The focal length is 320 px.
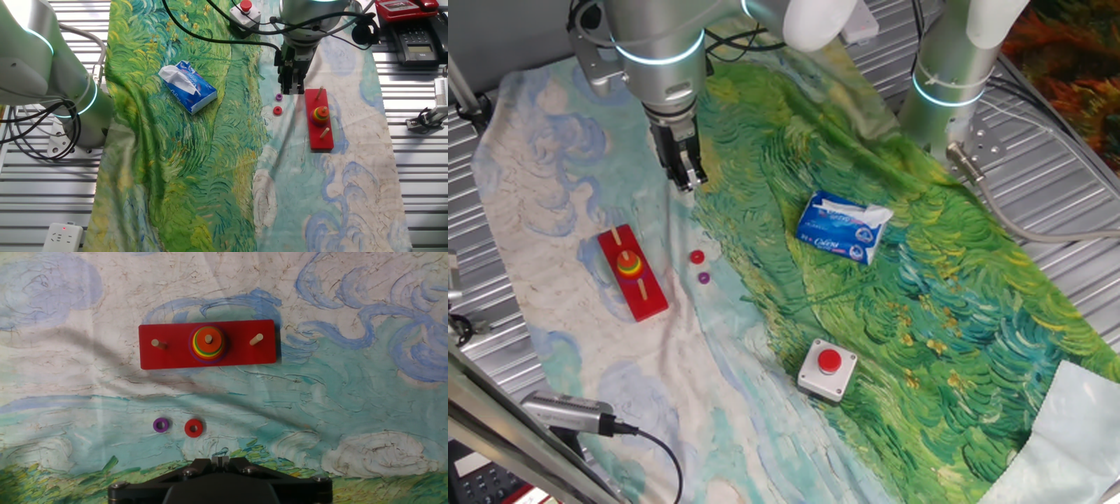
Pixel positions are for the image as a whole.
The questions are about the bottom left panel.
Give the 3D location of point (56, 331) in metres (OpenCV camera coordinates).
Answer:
(-0.223, -0.057, 0.417)

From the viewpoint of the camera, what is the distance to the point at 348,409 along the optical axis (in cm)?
43.6

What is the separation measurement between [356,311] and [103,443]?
38.7cm

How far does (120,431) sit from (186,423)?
8.8 centimetres

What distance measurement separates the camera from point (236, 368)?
0.43 m

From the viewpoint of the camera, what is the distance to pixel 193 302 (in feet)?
1.41

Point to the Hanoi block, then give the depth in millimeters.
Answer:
(192, 428), 423 millimeters

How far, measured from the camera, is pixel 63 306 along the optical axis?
0.42 m

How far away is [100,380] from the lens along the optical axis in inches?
16.47

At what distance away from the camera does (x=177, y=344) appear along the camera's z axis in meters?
0.41

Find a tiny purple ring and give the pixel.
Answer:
(161, 424)

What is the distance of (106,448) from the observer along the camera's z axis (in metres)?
0.42

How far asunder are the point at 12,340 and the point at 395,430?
528mm

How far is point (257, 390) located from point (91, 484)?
25.0 cm

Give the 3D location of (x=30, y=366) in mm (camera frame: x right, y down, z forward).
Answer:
(-255, -11, 414)

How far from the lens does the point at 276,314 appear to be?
43.4cm
